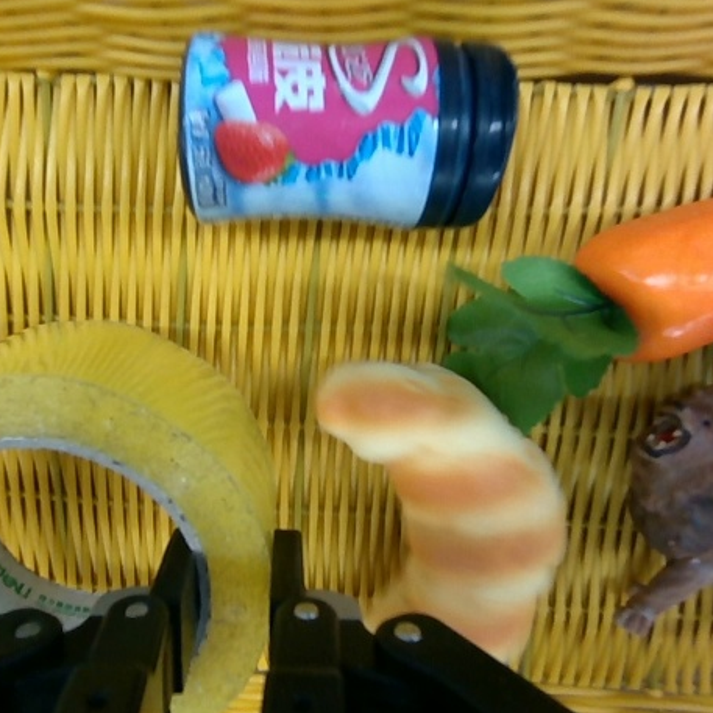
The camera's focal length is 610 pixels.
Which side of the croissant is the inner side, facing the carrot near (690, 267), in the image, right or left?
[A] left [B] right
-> B
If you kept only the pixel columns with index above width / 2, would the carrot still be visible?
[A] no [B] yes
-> B
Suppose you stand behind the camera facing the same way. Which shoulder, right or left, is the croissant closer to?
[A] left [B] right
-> B
